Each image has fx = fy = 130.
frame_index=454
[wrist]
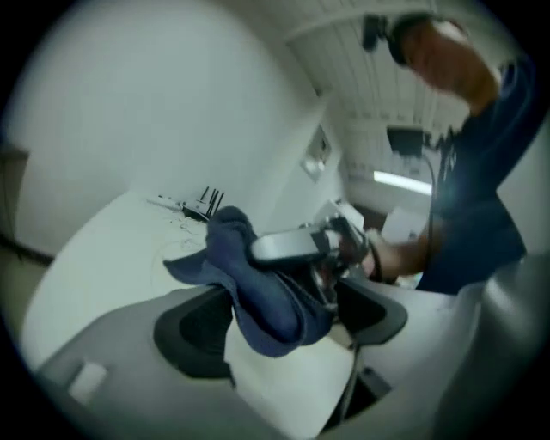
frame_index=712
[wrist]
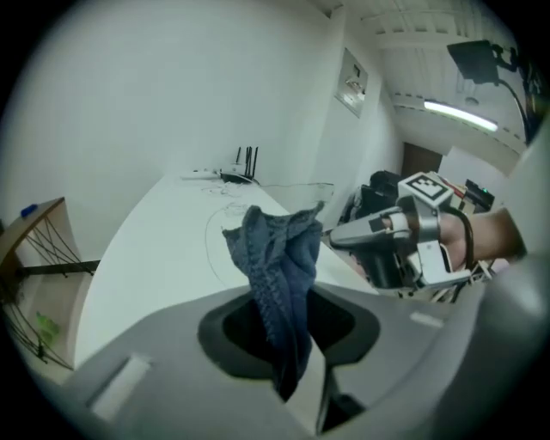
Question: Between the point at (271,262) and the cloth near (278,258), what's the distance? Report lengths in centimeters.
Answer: I'd say 0.6 cm.

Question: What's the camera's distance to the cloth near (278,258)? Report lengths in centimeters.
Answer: The depth is 8.4 cm.

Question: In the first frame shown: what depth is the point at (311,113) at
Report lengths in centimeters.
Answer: 117.9 cm from the camera.

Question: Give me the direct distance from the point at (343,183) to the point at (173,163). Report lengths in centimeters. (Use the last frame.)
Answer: About 148.6 cm, straight-line.

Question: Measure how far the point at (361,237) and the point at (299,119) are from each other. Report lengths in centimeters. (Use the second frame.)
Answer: Estimated: 112.6 cm.

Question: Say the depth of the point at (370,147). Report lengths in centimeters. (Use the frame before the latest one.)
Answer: About 180.1 cm from the camera.

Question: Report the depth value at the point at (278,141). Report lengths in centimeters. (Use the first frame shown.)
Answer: Maybe 113.3 cm.

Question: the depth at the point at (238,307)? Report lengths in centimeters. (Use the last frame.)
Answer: Maybe 6.5 cm.

